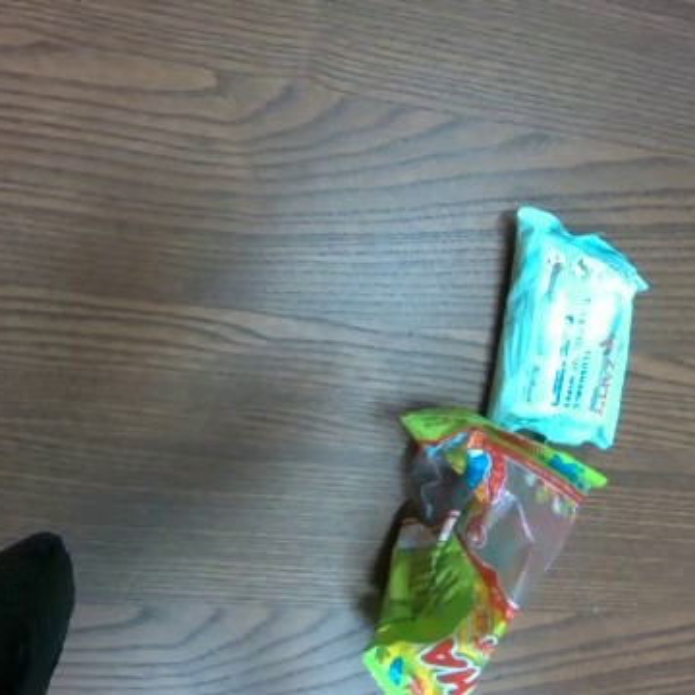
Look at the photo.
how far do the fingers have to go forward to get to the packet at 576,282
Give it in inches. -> 9.7 in
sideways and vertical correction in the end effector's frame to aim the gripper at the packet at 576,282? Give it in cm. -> 9.9 cm right; 4.4 cm down
